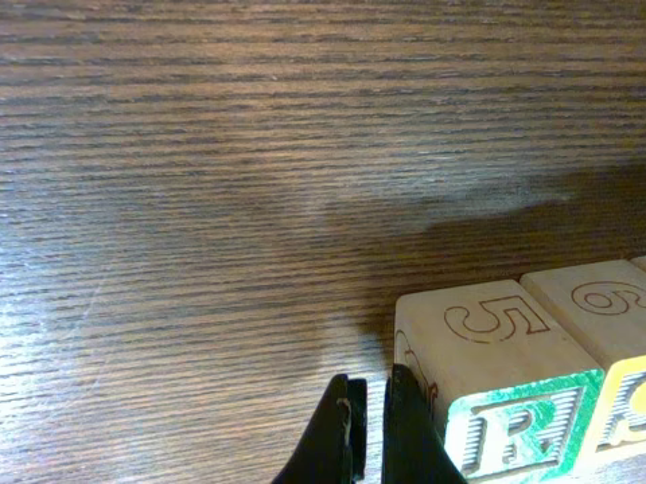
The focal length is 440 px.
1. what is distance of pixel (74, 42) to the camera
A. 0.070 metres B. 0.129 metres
A. 0.070 metres
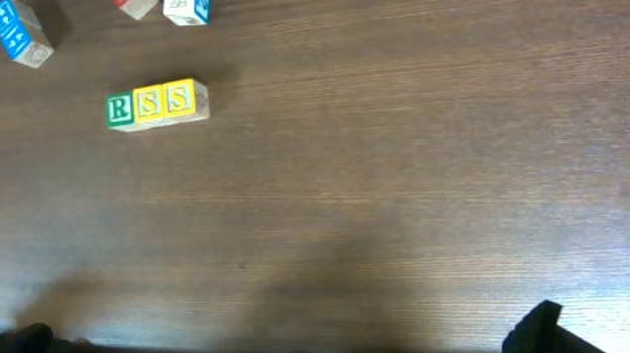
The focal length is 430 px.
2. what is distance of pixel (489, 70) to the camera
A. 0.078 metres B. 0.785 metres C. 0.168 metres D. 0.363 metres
D. 0.363 metres
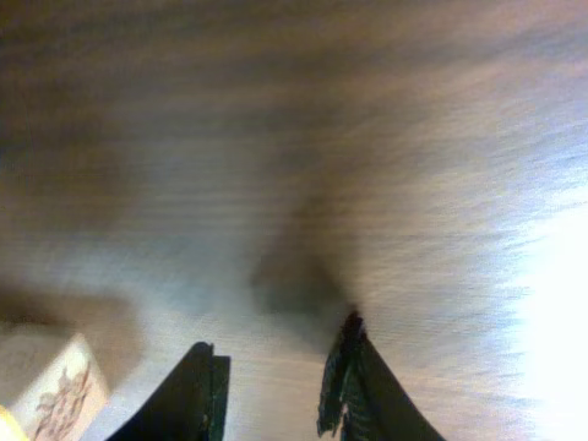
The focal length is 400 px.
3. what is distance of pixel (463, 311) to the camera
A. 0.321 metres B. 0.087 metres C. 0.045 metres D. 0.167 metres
B. 0.087 metres
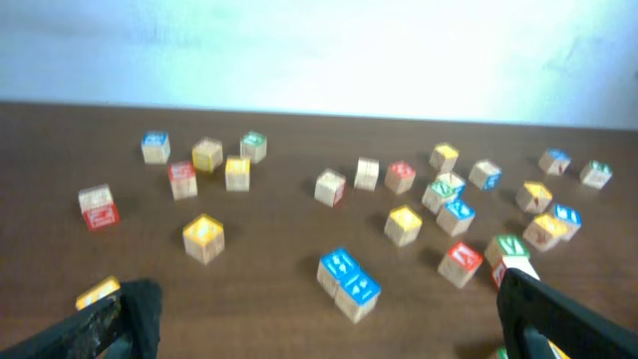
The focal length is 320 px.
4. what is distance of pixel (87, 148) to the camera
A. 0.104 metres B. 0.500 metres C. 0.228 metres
B. 0.500 metres
